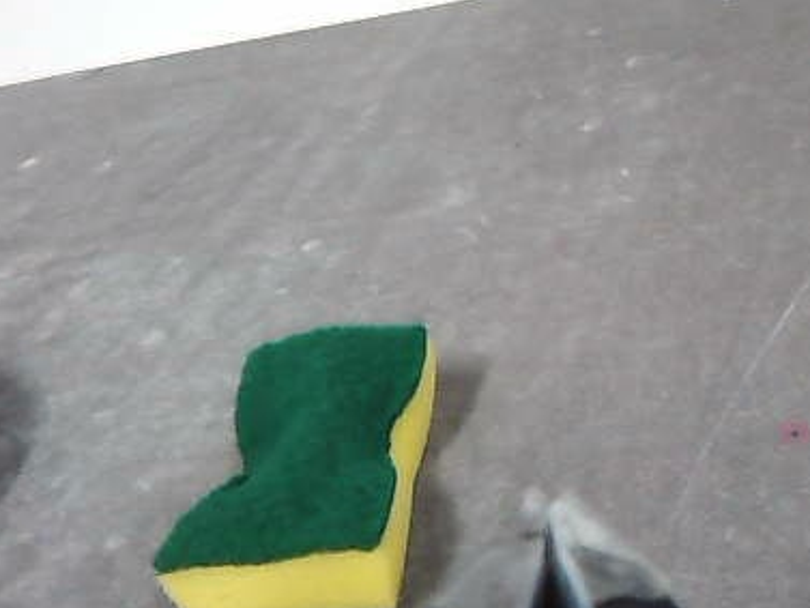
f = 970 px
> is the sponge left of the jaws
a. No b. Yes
b
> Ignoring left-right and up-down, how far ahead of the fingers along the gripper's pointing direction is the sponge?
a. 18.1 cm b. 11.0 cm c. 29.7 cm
b
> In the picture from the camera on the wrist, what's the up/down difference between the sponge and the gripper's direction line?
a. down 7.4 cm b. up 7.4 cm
a
